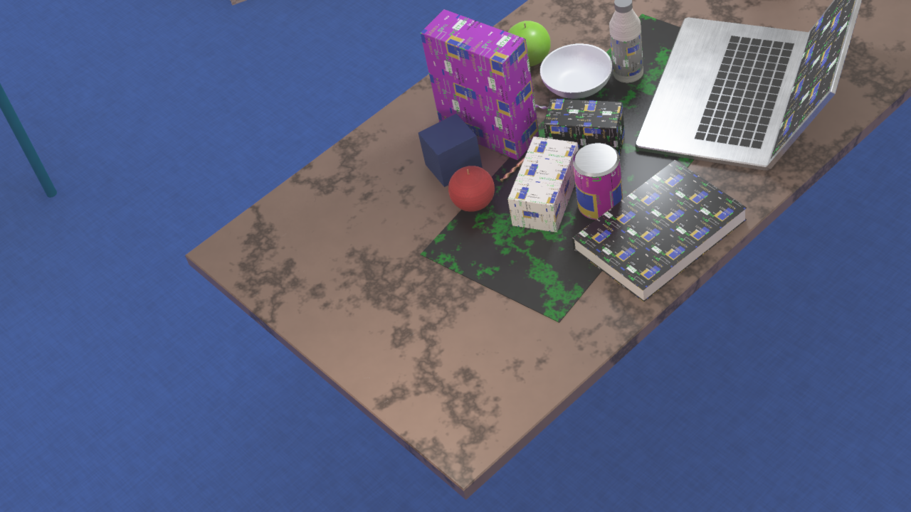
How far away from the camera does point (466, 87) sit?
235.9 centimetres

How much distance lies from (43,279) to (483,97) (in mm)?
1671

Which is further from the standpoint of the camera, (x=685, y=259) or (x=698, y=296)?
(x=698, y=296)

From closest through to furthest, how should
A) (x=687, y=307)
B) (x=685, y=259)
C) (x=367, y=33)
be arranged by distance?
(x=685, y=259), (x=687, y=307), (x=367, y=33)

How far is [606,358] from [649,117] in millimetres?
501

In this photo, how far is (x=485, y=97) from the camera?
92.27 inches

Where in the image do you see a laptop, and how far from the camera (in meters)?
(745, 88), 2.433 meters

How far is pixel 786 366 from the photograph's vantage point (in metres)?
3.08

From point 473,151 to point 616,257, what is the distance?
332 mm

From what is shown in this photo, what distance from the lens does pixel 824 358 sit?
3083mm

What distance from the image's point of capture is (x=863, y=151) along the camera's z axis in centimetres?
345.6

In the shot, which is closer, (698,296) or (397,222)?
(397,222)

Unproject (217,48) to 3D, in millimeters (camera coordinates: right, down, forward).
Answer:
(-682, -595, 4074)

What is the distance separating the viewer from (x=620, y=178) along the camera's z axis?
2259 mm

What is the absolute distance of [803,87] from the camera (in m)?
2.33

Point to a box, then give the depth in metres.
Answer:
(449, 148), 2.351 metres

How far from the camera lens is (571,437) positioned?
9.989 feet

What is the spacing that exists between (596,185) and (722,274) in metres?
1.12

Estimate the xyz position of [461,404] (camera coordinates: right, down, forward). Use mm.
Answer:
(9, 221, 2107)
